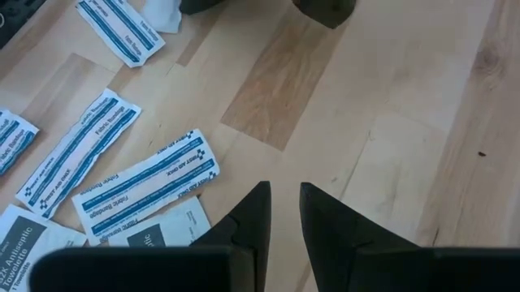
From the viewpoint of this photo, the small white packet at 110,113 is 18 centimeters away.
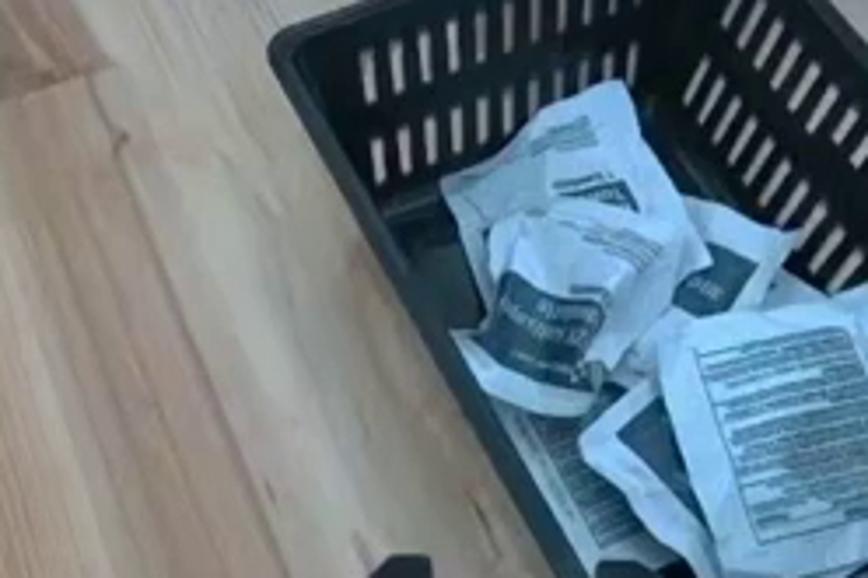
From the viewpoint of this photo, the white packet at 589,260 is 25 centimeters away.
